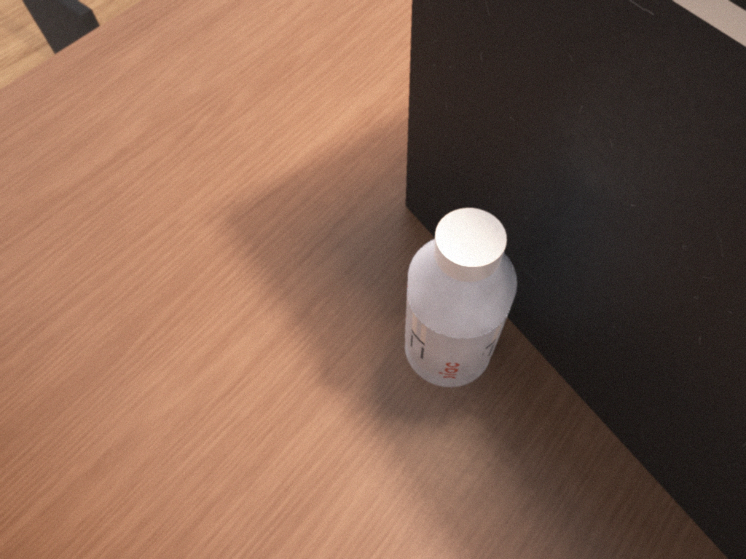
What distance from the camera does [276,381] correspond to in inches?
13.38

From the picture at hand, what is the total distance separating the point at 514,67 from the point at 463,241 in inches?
2.85

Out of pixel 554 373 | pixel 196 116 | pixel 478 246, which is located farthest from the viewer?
pixel 196 116

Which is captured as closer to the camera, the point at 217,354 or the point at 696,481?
the point at 696,481

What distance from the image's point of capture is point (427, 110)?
1.002 ft

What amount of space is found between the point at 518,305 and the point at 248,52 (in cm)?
32.0

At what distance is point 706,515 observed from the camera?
0.282 m

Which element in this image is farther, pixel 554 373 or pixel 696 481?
pixel 554 373

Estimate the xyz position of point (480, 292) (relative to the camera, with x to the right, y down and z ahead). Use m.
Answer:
(0.048, 0.006, 0.254)

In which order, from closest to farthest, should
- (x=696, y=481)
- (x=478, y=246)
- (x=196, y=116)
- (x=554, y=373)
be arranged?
(x=478, y=246)
(x=696, y=481)
(x=554, y=373)
(x=196, y=116)

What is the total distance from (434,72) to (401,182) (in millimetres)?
135

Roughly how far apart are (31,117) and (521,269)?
1.308 feet

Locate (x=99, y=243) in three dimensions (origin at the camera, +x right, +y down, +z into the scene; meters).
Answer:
(-0.187, -0.025, 0.393)

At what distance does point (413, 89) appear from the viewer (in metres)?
0.306

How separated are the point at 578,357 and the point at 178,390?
22.8cm

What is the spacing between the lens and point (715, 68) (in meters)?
0.159

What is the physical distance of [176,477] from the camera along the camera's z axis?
314mm

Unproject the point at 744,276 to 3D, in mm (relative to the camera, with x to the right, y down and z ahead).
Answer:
(121, -1, 188)

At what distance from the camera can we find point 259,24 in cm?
50.3

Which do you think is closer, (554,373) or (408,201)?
(554,373)

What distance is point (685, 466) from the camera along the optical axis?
10.80 inches

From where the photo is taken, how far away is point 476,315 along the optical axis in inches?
10.25

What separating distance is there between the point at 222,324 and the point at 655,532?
0.876ft
